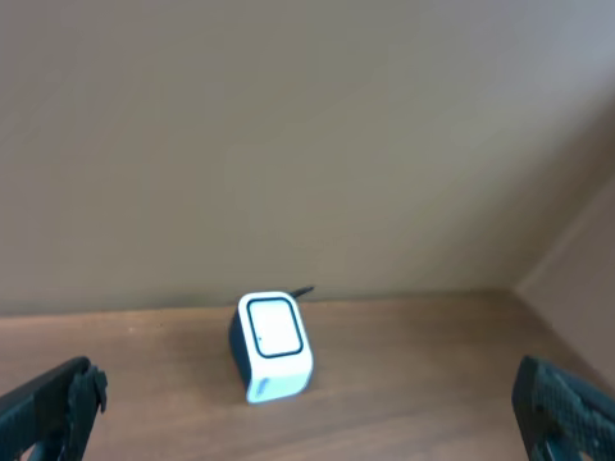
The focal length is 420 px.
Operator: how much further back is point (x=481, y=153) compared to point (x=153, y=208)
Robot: 7.0 inches behind.
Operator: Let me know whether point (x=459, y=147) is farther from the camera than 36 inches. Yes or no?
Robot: No
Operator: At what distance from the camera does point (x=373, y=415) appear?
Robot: Close to 23.6 inches.
